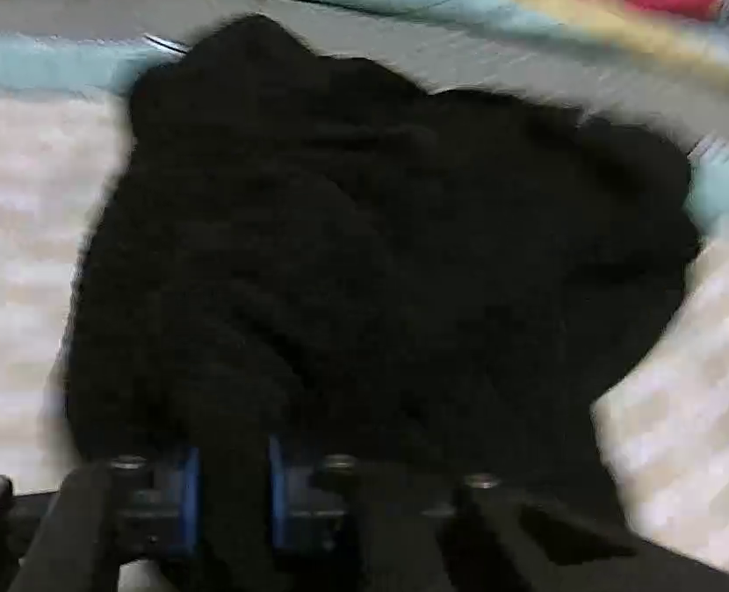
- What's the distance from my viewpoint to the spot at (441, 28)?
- 0.504 m from the camera.
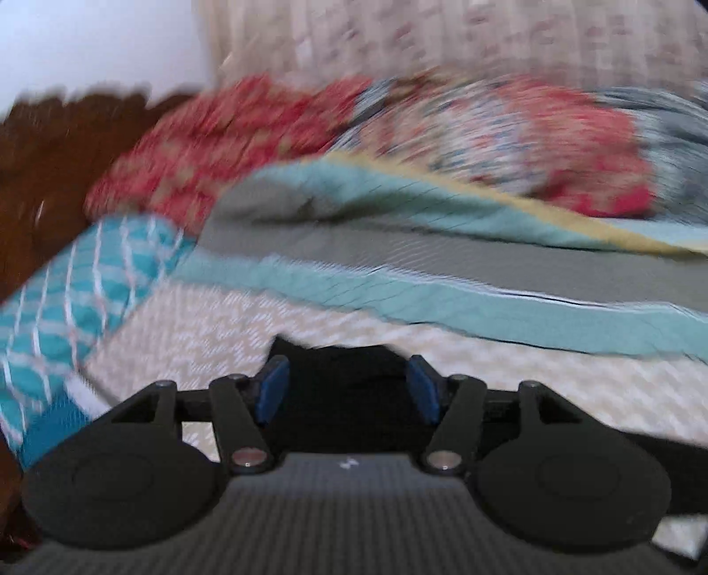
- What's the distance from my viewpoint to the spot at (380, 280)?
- 0.463 m from the camera.
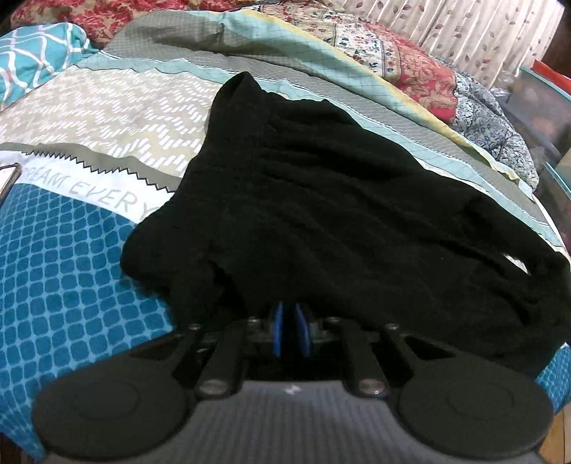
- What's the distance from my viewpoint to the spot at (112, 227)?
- 0.148 m from the camera.
